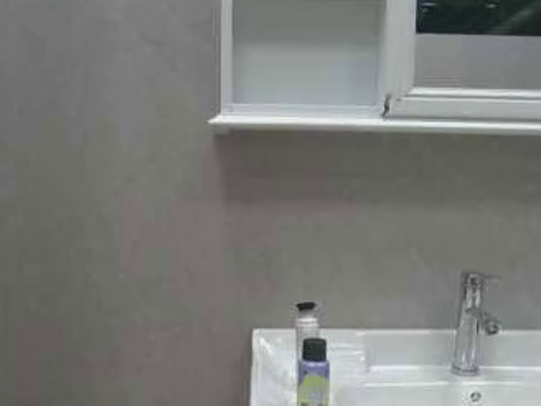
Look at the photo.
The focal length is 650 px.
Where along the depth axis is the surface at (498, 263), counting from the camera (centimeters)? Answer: about 122 cm
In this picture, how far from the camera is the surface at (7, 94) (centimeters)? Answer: about 121 cm
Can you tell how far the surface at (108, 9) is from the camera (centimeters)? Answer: about 122 cm
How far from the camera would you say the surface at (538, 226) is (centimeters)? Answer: about 122 cm
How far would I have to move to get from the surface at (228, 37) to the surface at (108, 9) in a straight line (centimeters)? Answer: about 26 cm
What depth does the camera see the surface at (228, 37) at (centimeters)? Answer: about 111 cm
